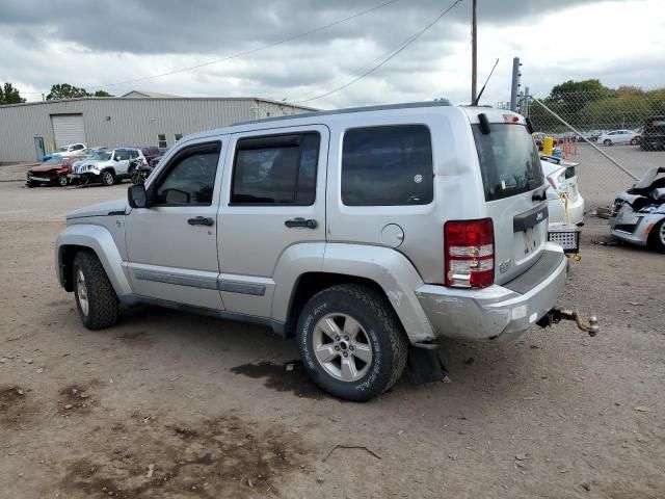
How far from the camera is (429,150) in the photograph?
10.4ft

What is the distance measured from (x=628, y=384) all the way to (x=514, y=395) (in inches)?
33.0

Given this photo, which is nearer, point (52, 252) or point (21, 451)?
point (21, 451)

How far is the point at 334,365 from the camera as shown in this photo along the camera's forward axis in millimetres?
3732

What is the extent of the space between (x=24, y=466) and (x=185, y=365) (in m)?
1.50

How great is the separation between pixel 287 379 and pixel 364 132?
6.39 ft

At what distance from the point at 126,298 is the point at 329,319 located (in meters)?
2.39

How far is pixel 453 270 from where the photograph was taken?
10.2 feet

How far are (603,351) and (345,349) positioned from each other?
88.7 inches

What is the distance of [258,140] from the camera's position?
3.94m

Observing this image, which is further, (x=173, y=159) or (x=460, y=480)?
(x=173, y=159)

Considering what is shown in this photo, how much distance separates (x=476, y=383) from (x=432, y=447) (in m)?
0.94

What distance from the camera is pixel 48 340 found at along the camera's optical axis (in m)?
5.07

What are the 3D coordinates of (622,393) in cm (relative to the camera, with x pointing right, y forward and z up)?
(200, 363, -99)

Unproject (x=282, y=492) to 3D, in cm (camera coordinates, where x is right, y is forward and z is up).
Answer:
(-26, 274, -126)

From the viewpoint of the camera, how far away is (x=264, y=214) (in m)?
3.80

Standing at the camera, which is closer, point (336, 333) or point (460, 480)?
point (460, 480)

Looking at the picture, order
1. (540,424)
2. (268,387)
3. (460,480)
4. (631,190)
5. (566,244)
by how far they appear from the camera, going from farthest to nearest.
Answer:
(631,190) → (566,244) → (268,387) → (540,424) → (460,480)

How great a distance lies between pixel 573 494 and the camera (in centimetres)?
265

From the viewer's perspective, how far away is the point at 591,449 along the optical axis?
9.87 feet

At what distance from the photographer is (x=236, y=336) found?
5.02 m

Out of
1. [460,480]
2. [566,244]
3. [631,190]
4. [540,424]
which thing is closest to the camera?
[460,480]

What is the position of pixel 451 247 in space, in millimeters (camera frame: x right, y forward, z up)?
(691, 3061, 9)
